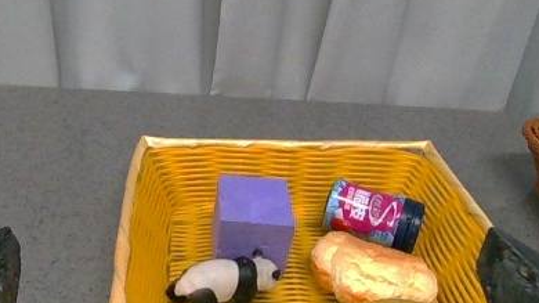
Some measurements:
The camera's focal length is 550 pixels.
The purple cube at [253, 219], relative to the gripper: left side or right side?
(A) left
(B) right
B
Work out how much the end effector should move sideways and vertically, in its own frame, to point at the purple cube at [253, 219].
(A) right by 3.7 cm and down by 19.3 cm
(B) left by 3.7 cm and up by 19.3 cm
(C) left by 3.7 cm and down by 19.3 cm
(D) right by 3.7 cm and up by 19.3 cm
A
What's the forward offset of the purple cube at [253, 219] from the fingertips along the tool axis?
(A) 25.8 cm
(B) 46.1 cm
A
